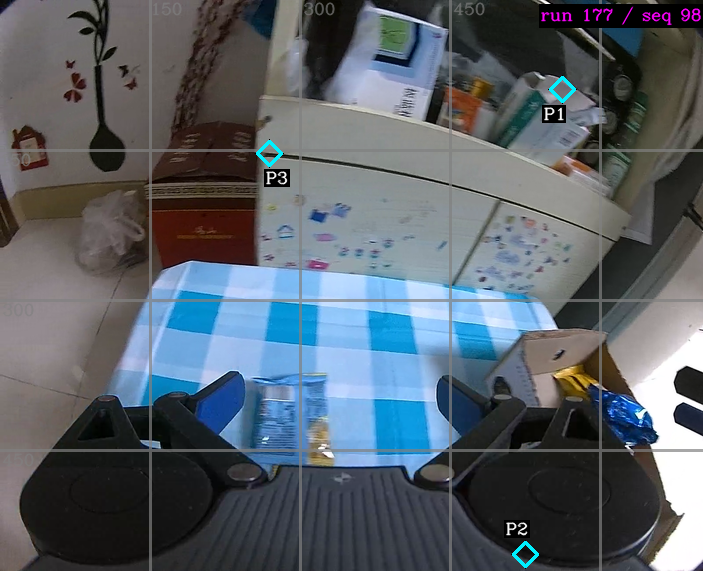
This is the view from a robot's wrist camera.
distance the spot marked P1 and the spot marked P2 36.6 centimetres
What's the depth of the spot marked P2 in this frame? 3.4 centimetres
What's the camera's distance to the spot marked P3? 28.7 centimetres
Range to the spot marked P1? 21.8 centimetres
